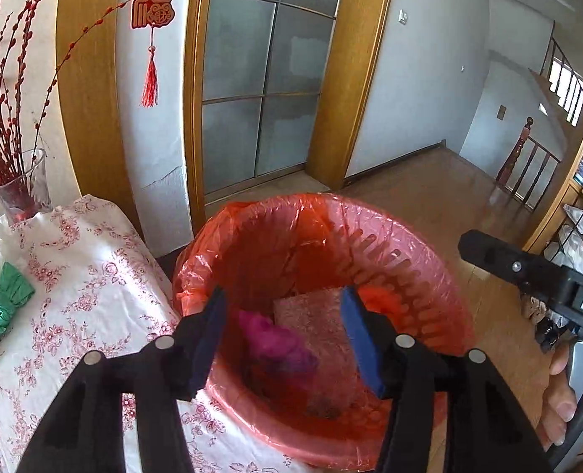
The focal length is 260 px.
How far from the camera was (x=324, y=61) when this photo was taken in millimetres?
1235

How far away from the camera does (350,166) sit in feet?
5.282

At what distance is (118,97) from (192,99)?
0.737ft

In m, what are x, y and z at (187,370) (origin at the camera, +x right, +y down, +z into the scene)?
(-0.032, 0.042, 0.067)

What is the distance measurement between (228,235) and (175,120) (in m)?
0.617

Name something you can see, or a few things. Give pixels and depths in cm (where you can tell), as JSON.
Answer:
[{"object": "red bag", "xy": [424, 275], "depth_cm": 28.2}, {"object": "pink bag", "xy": [278, 342]}, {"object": "floral cloth", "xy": [89, 291], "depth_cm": 17.8}]

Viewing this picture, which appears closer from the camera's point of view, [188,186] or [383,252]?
[383,252]

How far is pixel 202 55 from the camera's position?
0.563 meters

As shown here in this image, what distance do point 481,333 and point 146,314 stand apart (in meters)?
1.484

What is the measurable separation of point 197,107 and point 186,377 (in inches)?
30.70

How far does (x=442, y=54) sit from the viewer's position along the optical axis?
1.568 meters

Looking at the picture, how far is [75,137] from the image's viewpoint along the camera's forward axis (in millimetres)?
446

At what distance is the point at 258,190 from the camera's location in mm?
1503

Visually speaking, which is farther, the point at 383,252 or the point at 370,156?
the point at 370,156

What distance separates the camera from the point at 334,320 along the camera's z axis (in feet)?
1.139

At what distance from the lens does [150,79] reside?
0.253 meters

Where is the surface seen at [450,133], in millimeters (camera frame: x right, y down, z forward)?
(2414, -1524, 3123)

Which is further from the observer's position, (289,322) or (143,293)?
(289,322)
